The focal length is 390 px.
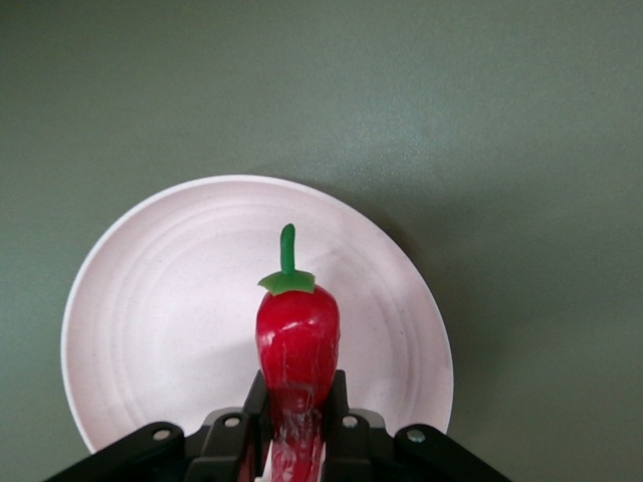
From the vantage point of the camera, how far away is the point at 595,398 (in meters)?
0.20

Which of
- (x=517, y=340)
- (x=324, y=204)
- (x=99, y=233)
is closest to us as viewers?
(x=324, y=204)

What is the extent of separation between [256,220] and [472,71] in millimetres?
126

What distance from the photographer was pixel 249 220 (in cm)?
19.6

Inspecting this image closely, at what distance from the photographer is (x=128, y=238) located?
19.4 cm

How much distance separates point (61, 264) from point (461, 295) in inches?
8.83

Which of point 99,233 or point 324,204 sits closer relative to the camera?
point 324,204

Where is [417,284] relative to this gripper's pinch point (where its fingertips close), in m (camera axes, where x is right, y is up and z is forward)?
(0.052, 0.045, 0.011)

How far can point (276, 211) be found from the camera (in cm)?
19.0

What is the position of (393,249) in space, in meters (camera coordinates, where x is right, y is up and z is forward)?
(0.031, -0.002, 0.174)

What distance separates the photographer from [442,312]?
199 millimetres

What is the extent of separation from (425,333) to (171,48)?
19.2 cm

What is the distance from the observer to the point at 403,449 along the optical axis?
10.5cm

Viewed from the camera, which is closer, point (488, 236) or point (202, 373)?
point (488, 236)

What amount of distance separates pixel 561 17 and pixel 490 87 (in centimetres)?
4.1

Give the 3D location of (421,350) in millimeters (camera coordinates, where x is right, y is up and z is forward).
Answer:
(46, -51, 187)

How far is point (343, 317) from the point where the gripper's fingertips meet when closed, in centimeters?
4.7

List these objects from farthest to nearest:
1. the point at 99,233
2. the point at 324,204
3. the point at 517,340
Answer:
1. the point at 99,233
2. the point at 517,340
3. the point at 324,204

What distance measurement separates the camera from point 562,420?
19.9 cm

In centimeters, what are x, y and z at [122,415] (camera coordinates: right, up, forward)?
(-11.2, -9.4, 21.4)

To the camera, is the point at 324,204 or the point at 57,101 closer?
the point at 324,204

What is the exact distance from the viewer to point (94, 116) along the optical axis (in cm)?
21.0

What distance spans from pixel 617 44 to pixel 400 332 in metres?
0.16

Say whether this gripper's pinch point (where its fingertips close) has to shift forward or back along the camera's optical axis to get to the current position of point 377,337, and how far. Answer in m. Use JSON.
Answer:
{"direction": "forward", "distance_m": 0.033}

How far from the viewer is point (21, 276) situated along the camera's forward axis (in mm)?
229

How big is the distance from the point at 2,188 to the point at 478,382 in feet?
0.94

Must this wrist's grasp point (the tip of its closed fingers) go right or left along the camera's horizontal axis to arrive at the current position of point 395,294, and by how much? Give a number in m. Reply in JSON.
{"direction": "right", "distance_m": 0.044}
